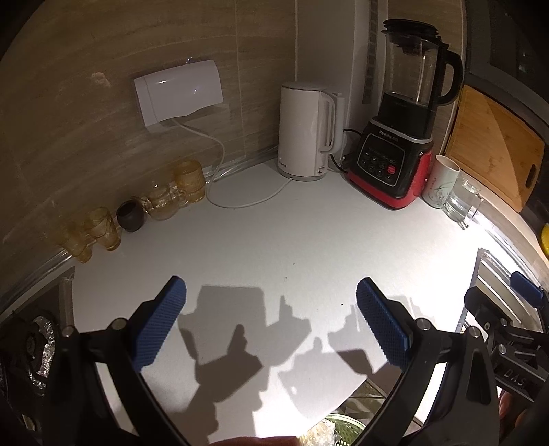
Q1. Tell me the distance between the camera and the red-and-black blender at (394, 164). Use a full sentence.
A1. Measured from the camera, the red-and-black blender at (394, 164) is 42.4 cm away.

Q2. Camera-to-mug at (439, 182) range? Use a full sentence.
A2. Measured from the camera, the mug at (439, 182) is 43.3 cm away.

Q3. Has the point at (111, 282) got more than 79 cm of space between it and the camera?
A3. no

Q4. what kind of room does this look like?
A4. it looks like a kitchen.

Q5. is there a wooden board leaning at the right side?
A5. yes, a wooden board is leaning up on the right.

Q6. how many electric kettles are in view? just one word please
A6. one

